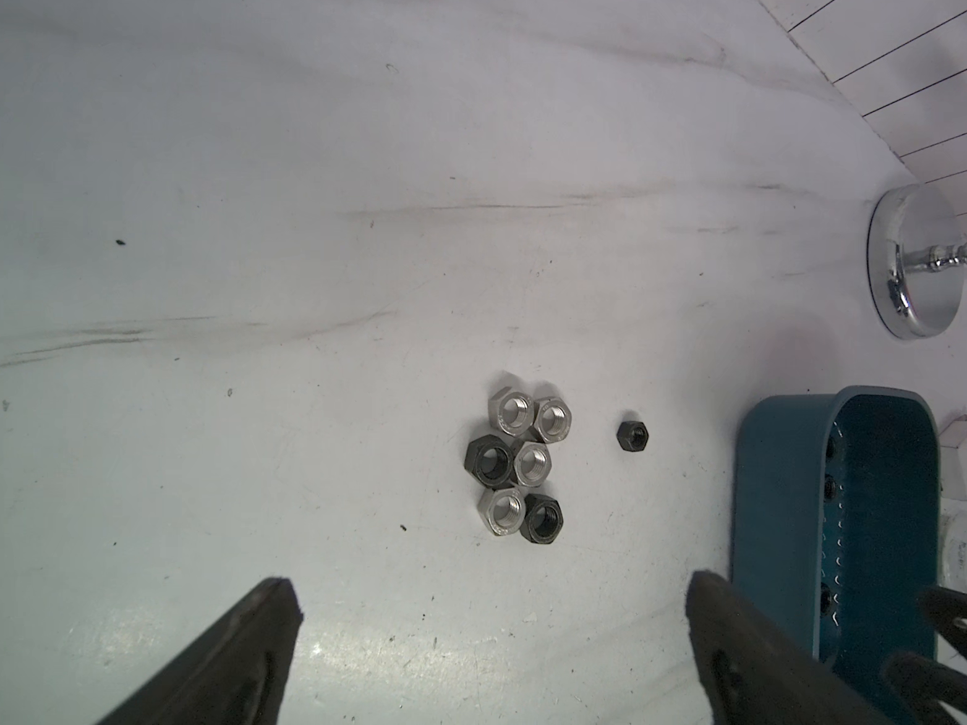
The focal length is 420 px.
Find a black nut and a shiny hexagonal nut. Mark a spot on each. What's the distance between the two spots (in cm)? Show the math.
Black nut: at (489, 455), depth ≈ 23.3 cm
Shiny hexagonal nut: at (510, 407), depth ≈ 24.0 cm
Offset in the image plane ≈ 2.8 cm
Depth offset = 24.0 - 23.3 = 0.7 cm
Distance = sqrt(offset in the image plane^2 + depth offset^2) = sqrt(2.8^2 + 0.7^2) = 2.9 cm
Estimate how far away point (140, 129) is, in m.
0.17
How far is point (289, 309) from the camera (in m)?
0.19
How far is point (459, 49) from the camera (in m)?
0.23
